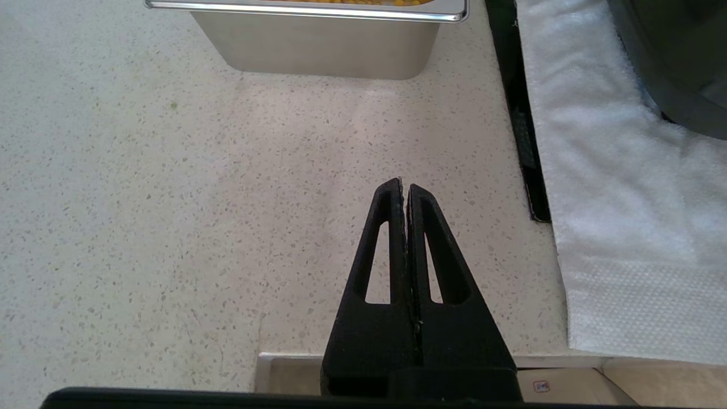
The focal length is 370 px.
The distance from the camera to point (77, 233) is 0.31 meters.
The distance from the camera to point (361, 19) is 0.29 meters.
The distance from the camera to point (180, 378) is 0.26 meters.
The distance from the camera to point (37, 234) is 0.31 meters.
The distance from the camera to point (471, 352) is 0.07 meters.
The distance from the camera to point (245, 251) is 0.30 meters.
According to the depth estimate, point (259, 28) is 0.31 meters from the camera.
